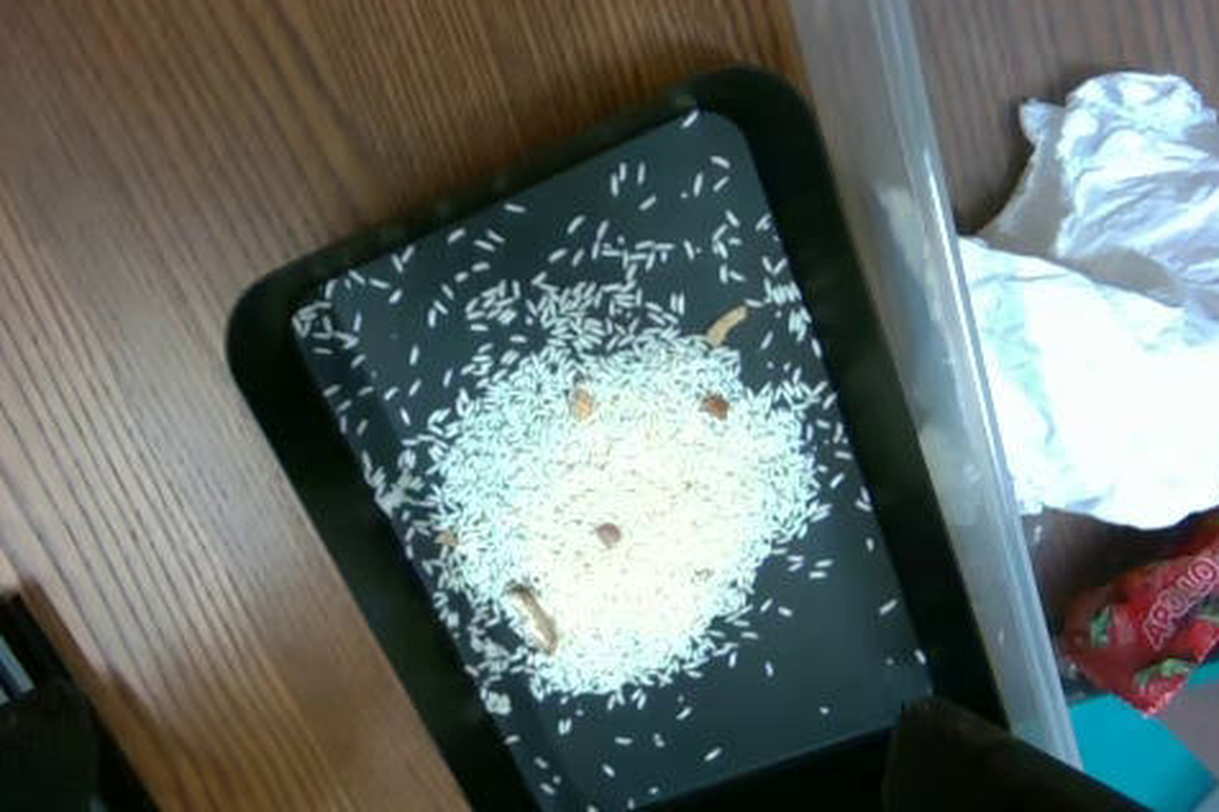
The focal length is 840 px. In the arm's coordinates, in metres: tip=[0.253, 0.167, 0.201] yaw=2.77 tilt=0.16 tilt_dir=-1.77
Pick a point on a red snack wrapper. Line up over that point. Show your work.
Red snack wrapper: pixel (1148, 623)
Going straight down, the gripper lands at: (516, 351)
Offset right in the image ≈ 0.217 m
Offset up in the image ≈ -0.083 m
Image right, in the arm's axes = (cos(yaw), sin(yaw)) = (cos(2.77), sin(2.77)) = (-0.932, 0.363)
Image up, in the arm's axes = (-sin(yaw), cos(yaw)) = (-0.363, -0.932)
Move = offset right * image right + offset up * image up = 0.217 * (-0.932, 0.363) + (-0.083) * (-0.363, -0.932) = (-0.172, 0.156) m
New position = tip + move = (0.253, 0.167) + (-0.172, 0.156) = (0.081, 0.323) m
Distance to move = sqrt((-0.172)^2 + 0.156^2) = 0.232 m
Lined up already (within 0.02 m)? 0.232 >= 0.02, so no
